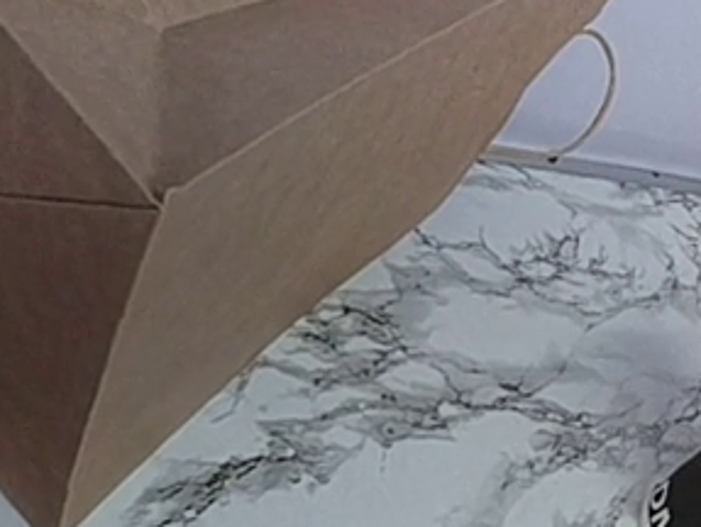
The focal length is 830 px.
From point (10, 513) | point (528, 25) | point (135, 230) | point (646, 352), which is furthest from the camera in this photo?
point (646, 352)

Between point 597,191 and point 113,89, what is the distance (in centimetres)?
55.6

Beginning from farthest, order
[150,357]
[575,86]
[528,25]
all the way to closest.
[575,86] > [528,25] > [150,357]

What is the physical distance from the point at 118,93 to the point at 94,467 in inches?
6.49

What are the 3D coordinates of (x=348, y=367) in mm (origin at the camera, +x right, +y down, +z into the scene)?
(-1, 59, 472)

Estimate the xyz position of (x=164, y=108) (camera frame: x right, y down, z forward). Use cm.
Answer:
(-4.2, -3.6, 18.3)

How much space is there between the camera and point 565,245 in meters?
0.612

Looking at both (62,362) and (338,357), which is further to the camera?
(338,357)

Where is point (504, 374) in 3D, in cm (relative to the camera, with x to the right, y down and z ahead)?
(9.8, 7.0, 51.5)

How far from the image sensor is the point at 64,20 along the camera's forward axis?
0.618 ft

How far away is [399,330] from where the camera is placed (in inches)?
19.79

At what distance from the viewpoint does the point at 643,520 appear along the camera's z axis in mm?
482

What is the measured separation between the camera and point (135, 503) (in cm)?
37.8

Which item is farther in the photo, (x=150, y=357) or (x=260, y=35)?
(x=150, y=357)

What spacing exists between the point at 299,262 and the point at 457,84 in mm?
94

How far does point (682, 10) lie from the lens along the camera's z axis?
1.886 ft

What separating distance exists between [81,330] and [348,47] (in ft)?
0.334

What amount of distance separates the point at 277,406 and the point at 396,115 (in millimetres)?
224

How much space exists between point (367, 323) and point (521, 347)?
11.1cm

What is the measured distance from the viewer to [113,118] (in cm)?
16.8

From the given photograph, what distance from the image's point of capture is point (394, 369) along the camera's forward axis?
0.483 meters

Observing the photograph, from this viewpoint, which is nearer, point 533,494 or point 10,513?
point 10,513

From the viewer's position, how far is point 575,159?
697mm
